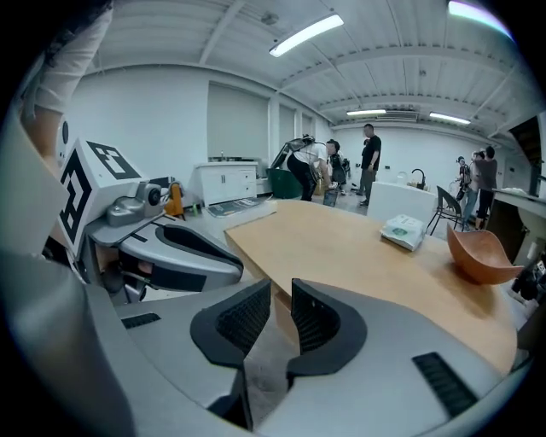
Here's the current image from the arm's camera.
Compute the depth of the spot at [299, 255] in camera coordinates. Report lengths in feet.

0.9 feet.

Please report the distance between the lens and the spot at [358, 304]. Report lengths in feet.

0.2 feet.

If you stretched a string from the spot at [373, 118] straight to the spot at [194, 119], how long would it be in feet?

16.5 feet.

Give the depth of the spot at [357, 287] relative to the camera. Report lengths in feet.

0.6 feet.

does the spot at [373, 118] sit closer to the lens than the spot at [194, 119] does
Return a boolean.

False

